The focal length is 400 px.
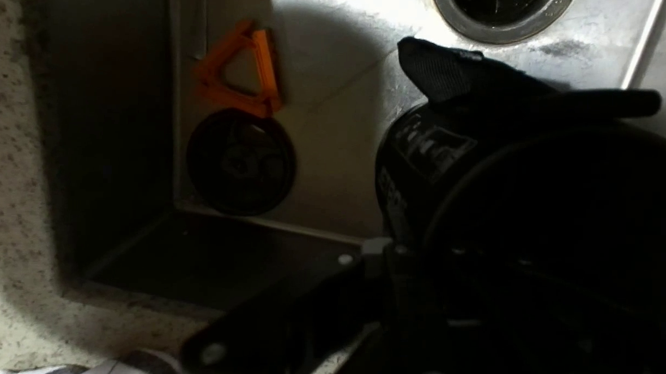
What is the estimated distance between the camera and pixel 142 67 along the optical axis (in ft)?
1.075

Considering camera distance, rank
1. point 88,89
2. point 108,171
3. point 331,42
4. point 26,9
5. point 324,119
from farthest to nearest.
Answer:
1. point 324,119
2. point 331,42
3. point 108,171
4. point 88,89
5. point 26,9

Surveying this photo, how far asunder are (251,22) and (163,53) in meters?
0.083

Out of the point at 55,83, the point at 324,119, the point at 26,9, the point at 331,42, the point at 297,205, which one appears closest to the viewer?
the point at 26,9

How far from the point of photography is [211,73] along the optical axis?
356 mm

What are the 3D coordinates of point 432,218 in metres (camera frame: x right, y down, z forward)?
(0.034, 0.011, 0.136)

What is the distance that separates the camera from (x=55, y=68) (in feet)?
0.797

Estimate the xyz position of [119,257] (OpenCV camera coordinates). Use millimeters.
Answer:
(-176, 58, 329)

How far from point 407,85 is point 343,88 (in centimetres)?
5.7

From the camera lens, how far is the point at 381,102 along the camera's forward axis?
0.359 metres

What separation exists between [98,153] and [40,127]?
5.3 cm

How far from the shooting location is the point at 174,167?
0.403 meters

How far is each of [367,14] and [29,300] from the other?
342mm

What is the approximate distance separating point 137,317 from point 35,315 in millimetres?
84

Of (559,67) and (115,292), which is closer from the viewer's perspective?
(115,292)

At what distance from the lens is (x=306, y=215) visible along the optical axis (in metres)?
0.406

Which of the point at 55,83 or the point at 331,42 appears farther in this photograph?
the point at 331,42

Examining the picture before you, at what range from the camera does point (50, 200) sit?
0.260 meters

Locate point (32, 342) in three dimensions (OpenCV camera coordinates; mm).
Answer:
(-229, 118, 304)

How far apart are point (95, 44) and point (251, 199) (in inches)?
7.36

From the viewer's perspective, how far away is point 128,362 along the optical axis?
27.5 cm

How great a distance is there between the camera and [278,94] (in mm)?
356

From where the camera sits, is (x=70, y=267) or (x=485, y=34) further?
(x=485, y=34)
